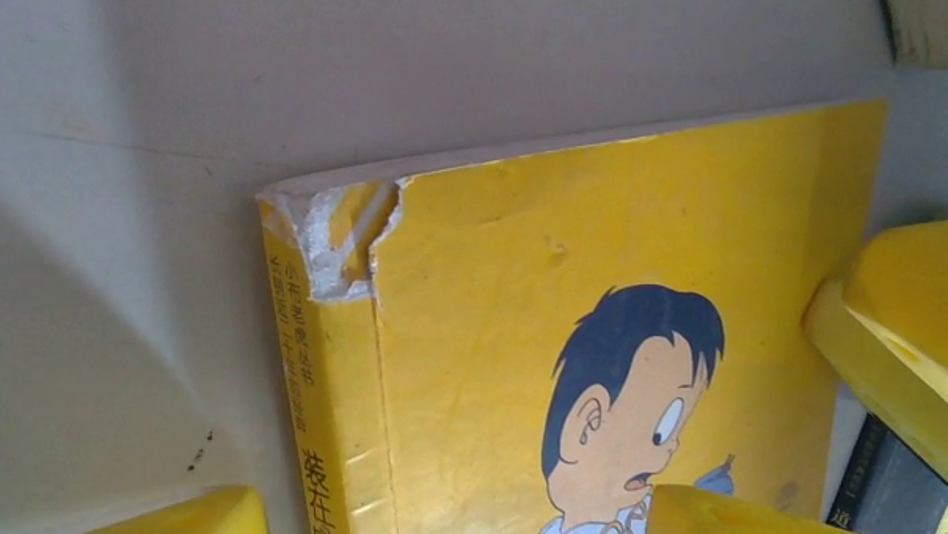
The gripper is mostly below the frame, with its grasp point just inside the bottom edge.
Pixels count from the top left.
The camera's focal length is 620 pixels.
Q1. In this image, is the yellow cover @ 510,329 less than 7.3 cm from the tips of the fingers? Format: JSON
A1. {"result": true}

